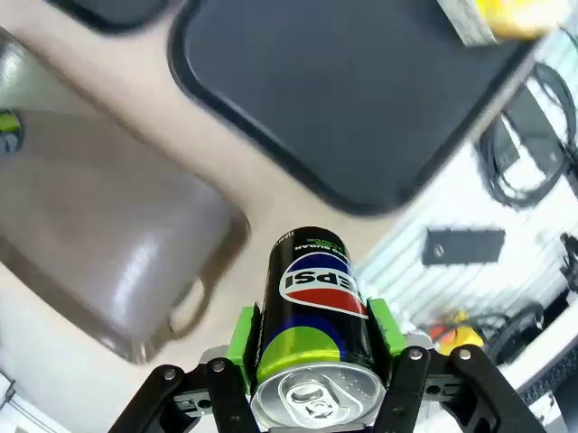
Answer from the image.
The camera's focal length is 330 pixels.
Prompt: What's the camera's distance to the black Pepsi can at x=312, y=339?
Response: 0.110 meters

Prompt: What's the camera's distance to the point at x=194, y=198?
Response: 0.307 meters

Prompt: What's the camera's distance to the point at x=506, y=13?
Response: 0.162 meters

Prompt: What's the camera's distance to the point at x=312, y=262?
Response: 0.158 meters

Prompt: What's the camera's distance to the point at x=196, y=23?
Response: 0.240 meters

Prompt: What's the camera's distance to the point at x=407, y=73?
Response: 0.256 meters

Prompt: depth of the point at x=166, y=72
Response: 0.259 meters

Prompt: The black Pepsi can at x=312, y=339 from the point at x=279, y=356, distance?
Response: 0.013 meters

